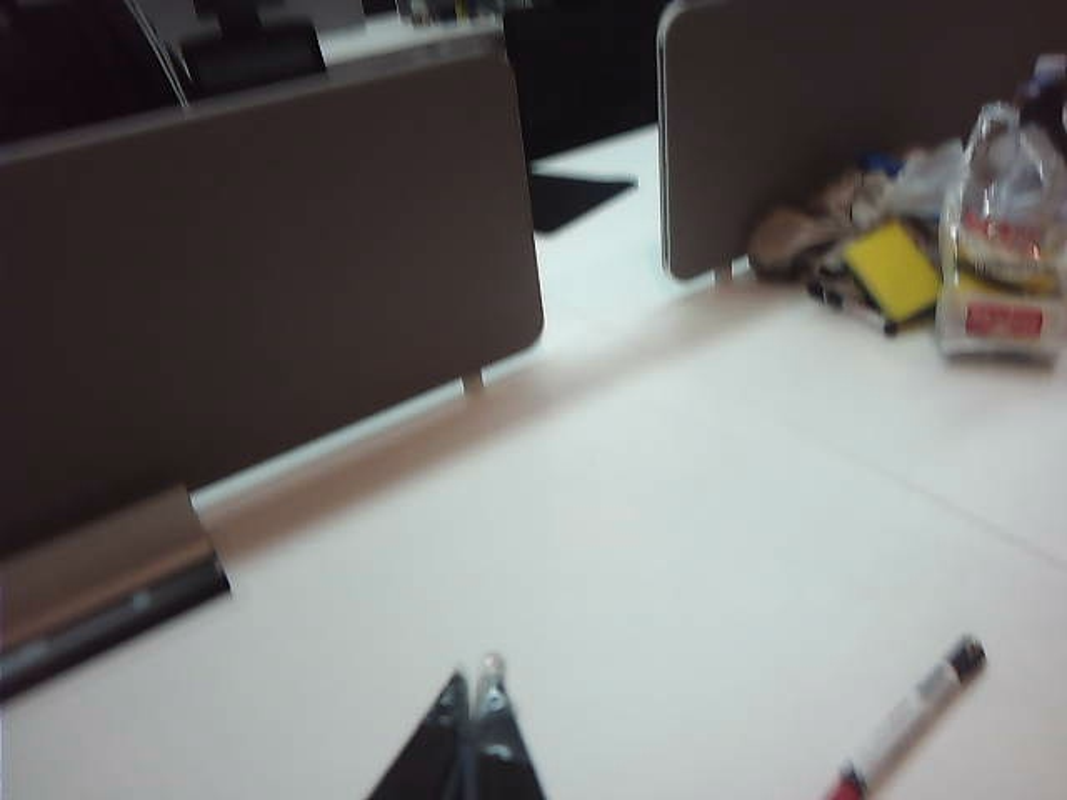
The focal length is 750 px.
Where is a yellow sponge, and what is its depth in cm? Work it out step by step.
Position in the image: (894, 270)
Endpoints: (868, 235), (923, 310)
Size in the image = sqrt((923 - 868)^2 + (310 - 235)^2) = 93 px
Actual size ≈ 10.9 cm
Distance = focal length * actual size / size in the image = 750 * 10.9 / 93 = 87.9 cm
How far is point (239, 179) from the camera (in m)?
0.638
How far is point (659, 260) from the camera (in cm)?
114.3
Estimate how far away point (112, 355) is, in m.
0.637
